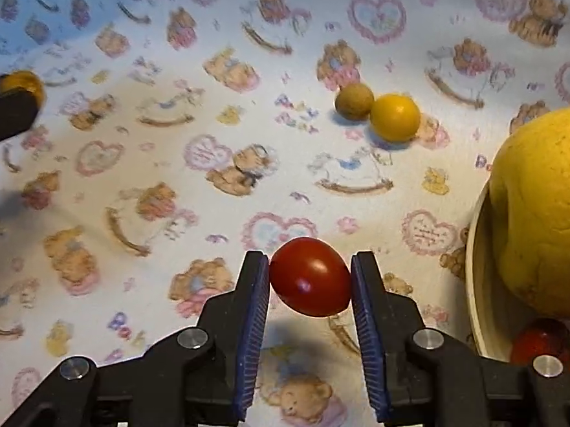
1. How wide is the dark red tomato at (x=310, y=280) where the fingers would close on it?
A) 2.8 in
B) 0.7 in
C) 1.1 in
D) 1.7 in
C
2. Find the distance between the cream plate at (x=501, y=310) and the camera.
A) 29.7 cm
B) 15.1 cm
B
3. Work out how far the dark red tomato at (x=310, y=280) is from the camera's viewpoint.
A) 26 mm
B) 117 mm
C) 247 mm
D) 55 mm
B
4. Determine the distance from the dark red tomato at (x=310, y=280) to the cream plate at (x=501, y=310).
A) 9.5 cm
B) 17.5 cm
A
